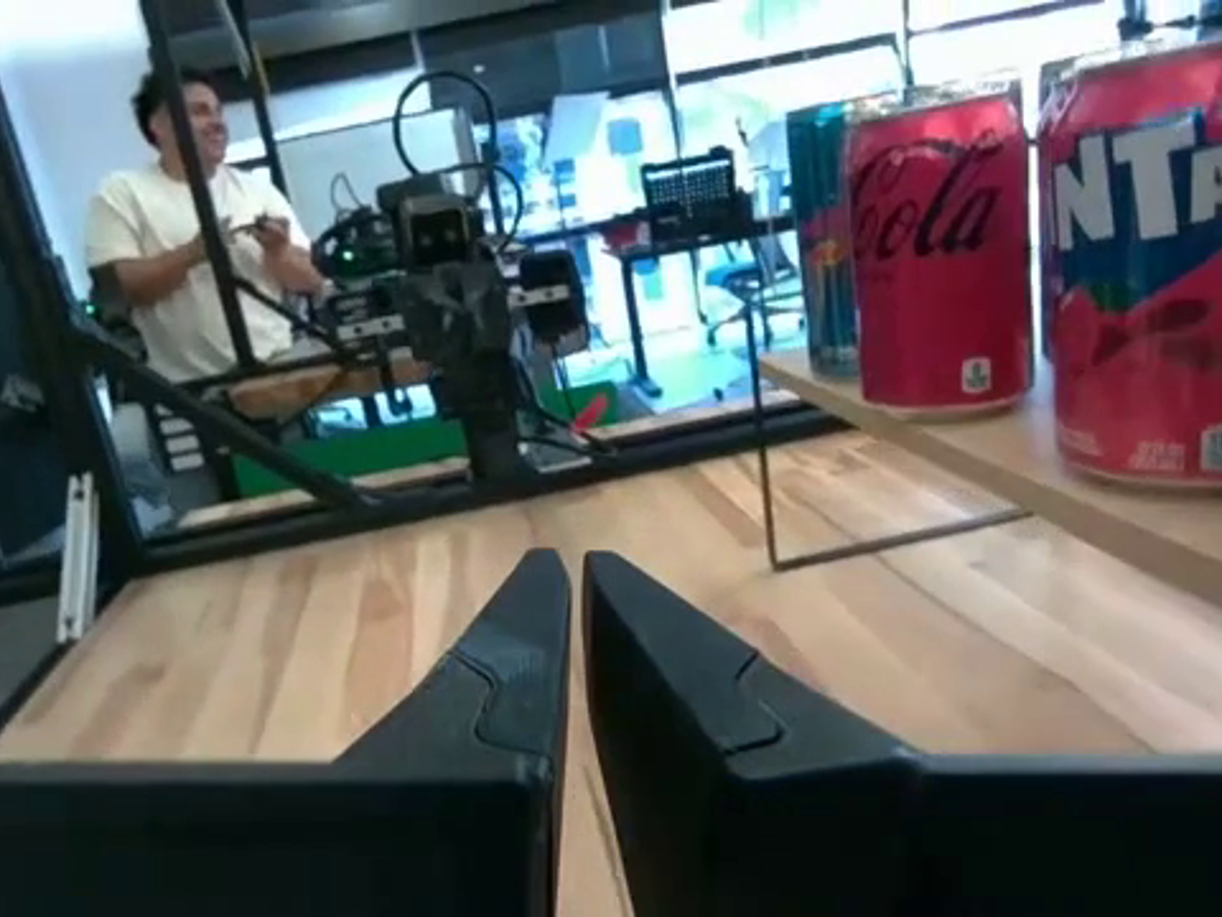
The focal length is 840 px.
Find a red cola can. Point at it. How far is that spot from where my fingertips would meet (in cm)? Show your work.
Where the fingertips would meet: pixel (593, 597), depth ≈ 10.9 cm
Red cola can: pixel (935, 138), depth ≈ 30.1 cm
Forward = object depth − fingertip depth = 30.1 − 10.9 = 19.2 cm
Right of the fingertips ≈ 14.4 cm
Down from the fingertips ≈ -13.4 cm
Straight-line distance = √(forward² + right² + down²) = √(19.2² + 14.4² + (-13.4)²) = 27.5 cm
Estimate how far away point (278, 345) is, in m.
2.100
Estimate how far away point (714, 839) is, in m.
0.060
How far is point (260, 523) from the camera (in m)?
0.815
